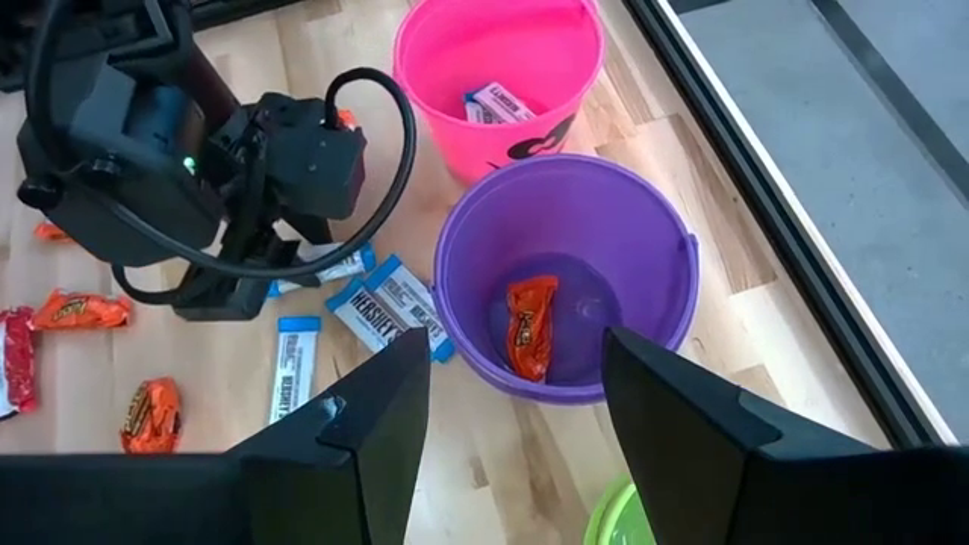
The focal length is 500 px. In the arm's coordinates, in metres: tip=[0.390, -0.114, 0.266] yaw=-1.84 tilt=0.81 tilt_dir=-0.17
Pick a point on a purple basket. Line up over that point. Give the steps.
Purple basket: pixel (560, 217)
Where the gripper would land: (533, 459)
Error right in the picture ≈ 0.025 m
Error up in the picture ≈ 0.157 m
Picture right, in the arm's axes = (cos(yaw), sin(yaw)) = (cos(-1.84), sin(-1.84)) = (-0.266, -0.964)
Picture up, in the arm's axes = (-sin(yaw), cos(yaw)) = (0.964, -0.266)
Move = error right × picture right + error up × picture up = 0.025 × (-0.266, -0.964) + 0.157 × (0.964, -0.266) = (0.145, -0.066) m
Goal = tip + move = (0.390, -0.114) + (0.145, -0.066) = (0.535, -0.180) m
Length of the move = √(0.145² + (-0.066)²) = 0.159 m
Lined up to begin with (within 0.02 m)? 0.159 ≥ 0.02, so no
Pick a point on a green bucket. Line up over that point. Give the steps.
Green bucket: pixel (616, 523)
Where the gripper would land: (533, 459)
Error right in the picture ≈ 0.038 m
Error up in the picture ≈ -0.037 m
Picture right, in the arm's axes = (cos(yaw), sin(yaw)) = (cos(-1.84), sin(-1.84)) = (-0.266, -0.964)
Picture up, in the arm's axes = (-sin(yaw), cos(yaw)) = (0.964, -0.266)
Move = error right × picture right + error up × picture up = 0.038 × (-0.266, -0.964) + (-0.037) × (0.964, -0.266) = (-0.046, -0.027) m
Goal = tip + move = (0.390, -0.114) + (-0.046, -0.027) = (0.344, -0.141) m
Length of the move = √((-0.046)² + (-0.027)²) = 0.053 m
Lined up to begin with (within 0.02 m)? 0.053 ≥ 0.02, so no
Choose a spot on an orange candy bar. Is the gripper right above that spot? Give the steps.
Orange candy bar: pixel (530, 294)
Where the gripper would land: (533, 459)
Error right in the picture ≈ 0.002 m
Error up in the picture ≈ 0.113 m
Picture right, in the arm's axes = (cos(yaw), sin(yaw)) = (cos(-1.84), sin(-1.84)) = (-0.266, -0.964)
Picture up, in the arm's axes = (-sin(yaw), cos(yaw)) = (0.964, -0.266)
Move = error right × picture right + error up × picture up = 0.002 × (-0.266, -0.964) + 0.113 × (0.964, -0.266) = (0.108, -0.032) m
Goal = tip + move = (0.390, -0.114) + (0.108, -0.032) = (0.498, -0.146) m
Length of the move = √(0.108² + (-0.032)²) = 0.113 m
Lined up (within 0.02 m)? 0.113 ≥ 0.02, so no
